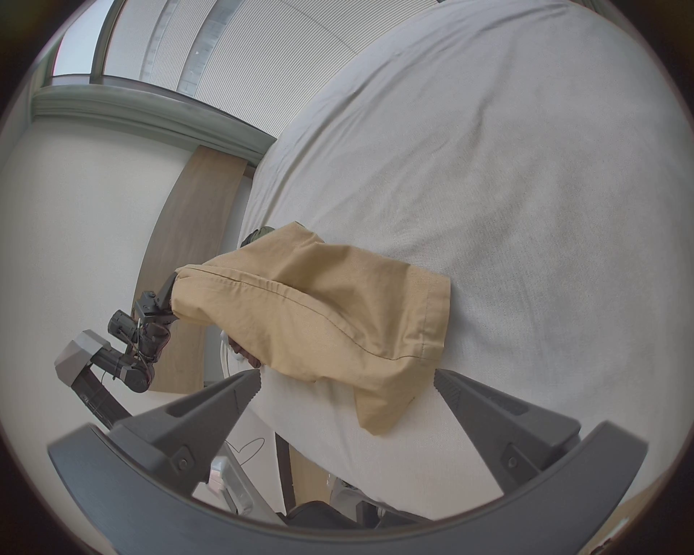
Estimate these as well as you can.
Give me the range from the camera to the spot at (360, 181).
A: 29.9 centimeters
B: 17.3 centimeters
A: 29.9 centimeters
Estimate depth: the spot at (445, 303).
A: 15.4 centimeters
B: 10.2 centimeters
A: 15.4 centimeters
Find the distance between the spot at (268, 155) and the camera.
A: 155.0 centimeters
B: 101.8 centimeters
B: 101.8 centimeters
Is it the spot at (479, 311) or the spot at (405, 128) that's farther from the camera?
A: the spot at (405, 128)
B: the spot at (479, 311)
A: the spot at (405, 128)
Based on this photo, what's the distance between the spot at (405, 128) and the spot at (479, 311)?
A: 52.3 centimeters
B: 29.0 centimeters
B: 29.0 centimeters
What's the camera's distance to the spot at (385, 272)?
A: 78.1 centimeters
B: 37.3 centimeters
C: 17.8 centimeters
C: 17.8 centimeters
